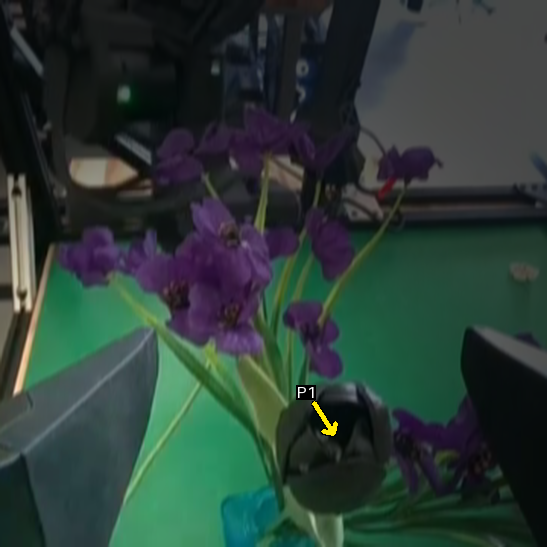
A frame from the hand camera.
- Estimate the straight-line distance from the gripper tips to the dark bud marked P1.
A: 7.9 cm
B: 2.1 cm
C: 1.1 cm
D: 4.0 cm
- D
